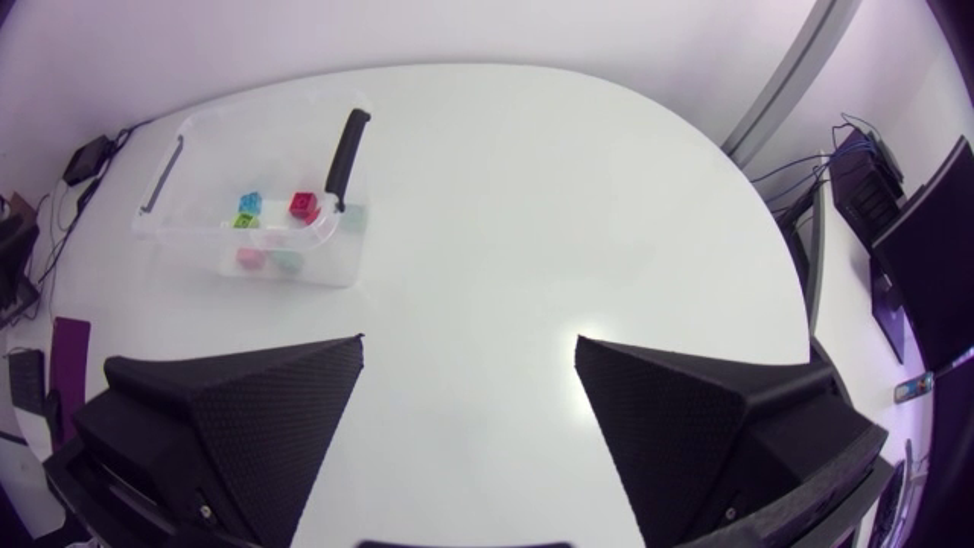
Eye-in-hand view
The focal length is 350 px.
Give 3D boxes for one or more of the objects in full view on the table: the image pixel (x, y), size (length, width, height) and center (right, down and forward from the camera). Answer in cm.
1. clear plastic storage box: [267, 187], [38.7, 19.9, 18.2], [-31.4, -8.5, 34.7] cm

